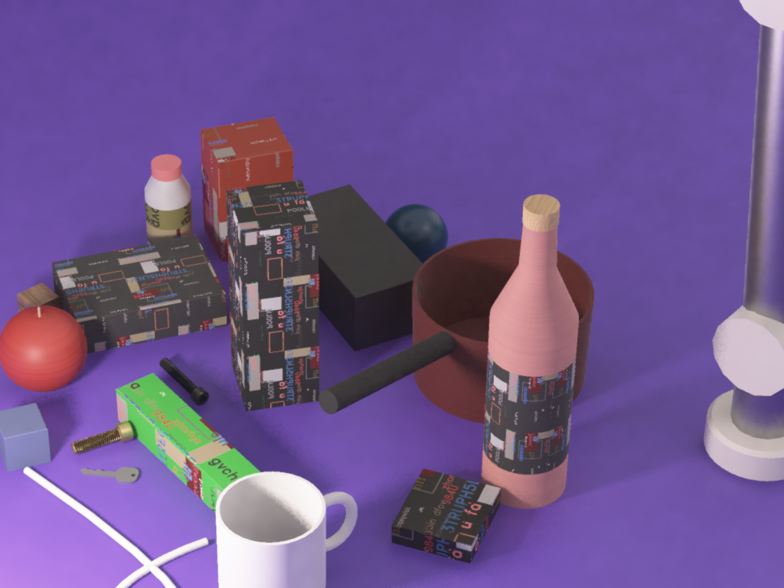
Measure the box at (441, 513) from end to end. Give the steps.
True span ≈ 7.7 cm
Endpoints: (404, 504), (489, 526)
Apparent span = √((489 − 404)² + (526 − 504)²) = 88 px
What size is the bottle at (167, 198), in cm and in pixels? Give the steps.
True span ≈ 8.8 cm
Endpoints: (165, 154), (170, 240)
Apparent span = √((170 − 165)² + (240 − 154)²) = 86 px
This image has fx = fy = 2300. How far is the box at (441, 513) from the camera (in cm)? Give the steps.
Depth = focal length × true span / apparent span = 2300 × 7.7 / 88 = 201.2 cm
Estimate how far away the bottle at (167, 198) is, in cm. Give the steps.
Depth = focal length × true span / apparent span = 2300 × 8.8 / 86 = 235.3 cm
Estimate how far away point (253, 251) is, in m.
2.040
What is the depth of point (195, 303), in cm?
222.2
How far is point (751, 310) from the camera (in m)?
2.005
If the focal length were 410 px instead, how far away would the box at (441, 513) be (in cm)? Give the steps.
Depth = focal length × true span / apparent span = 410 × 7.7 / 88 = 35.9 cm
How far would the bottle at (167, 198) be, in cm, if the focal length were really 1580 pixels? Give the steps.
Depth = focal length × true span / apparent span = 1580 × 8.8 / 86 = 161.7 cm
